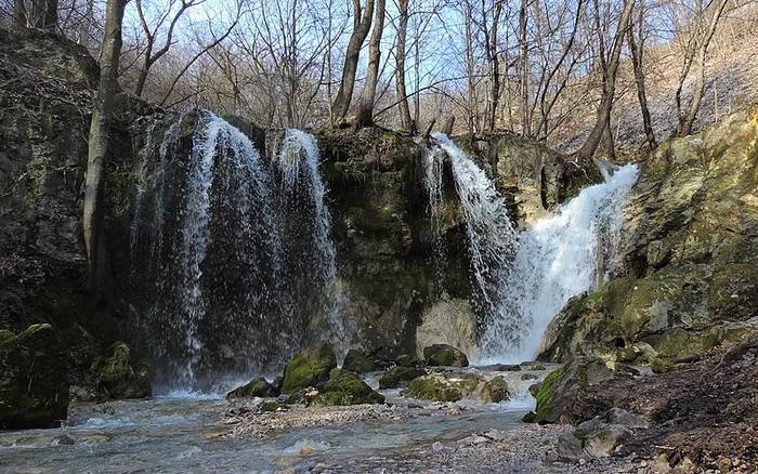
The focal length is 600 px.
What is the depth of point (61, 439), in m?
5.750
